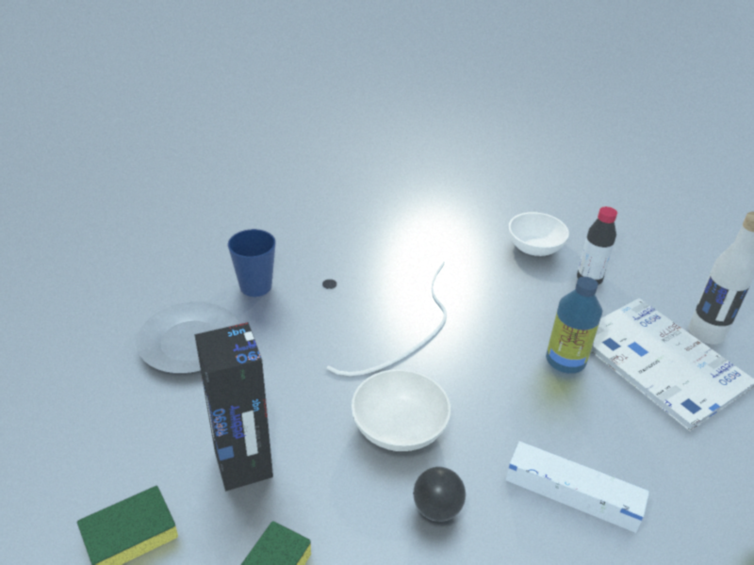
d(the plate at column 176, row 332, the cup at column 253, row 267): 15.9 cm
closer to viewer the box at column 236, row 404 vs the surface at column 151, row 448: the box at column 236, row 404
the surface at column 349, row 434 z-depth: 105.0 cm
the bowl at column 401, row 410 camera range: 108.2 cm
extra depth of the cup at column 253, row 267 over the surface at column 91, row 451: 20.2 cm
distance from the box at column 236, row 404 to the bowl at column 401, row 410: 29.0 cm
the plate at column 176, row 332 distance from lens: 118.8 cm
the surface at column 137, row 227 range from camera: 140.8 cm
